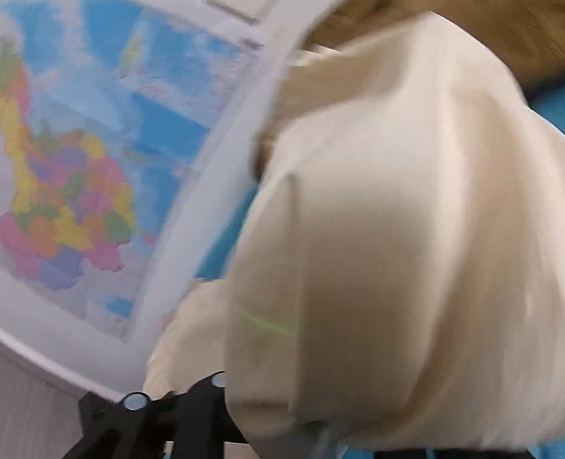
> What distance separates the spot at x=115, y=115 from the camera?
Somewhere near 15.8 inches.
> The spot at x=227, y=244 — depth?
The depth is 21.1 inches.
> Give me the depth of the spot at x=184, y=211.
Around 19.8 inches.
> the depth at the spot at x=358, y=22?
It's 11.1 inches away.
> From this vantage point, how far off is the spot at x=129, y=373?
38.6 inches, roughly.
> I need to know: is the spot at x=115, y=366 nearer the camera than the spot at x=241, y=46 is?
no
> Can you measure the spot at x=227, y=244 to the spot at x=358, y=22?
About 16.8 inches, straight-line.
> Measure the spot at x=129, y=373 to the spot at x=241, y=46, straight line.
Best guess: 47.4 inches.
